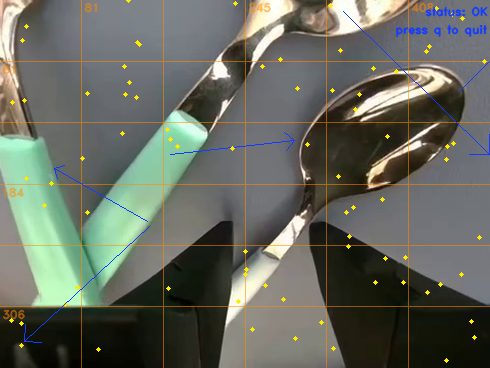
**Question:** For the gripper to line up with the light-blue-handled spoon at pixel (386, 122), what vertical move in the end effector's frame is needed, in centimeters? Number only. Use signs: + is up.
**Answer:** +4.1

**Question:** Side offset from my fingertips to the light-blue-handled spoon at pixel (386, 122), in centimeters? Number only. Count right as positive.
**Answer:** +2.3

